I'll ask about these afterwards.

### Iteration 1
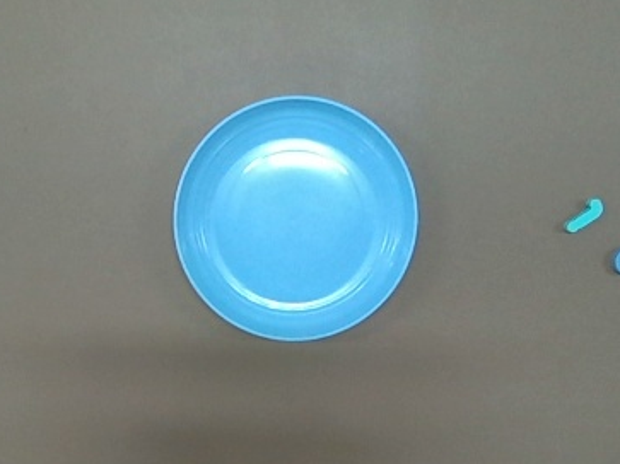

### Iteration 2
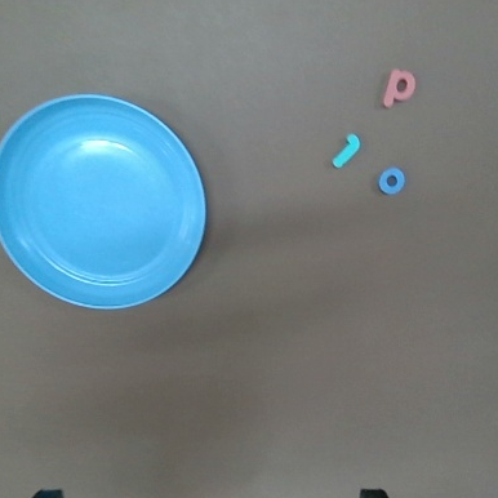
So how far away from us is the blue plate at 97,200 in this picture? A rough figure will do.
48 centimeters
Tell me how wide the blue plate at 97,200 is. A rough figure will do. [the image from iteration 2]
20 centimeters
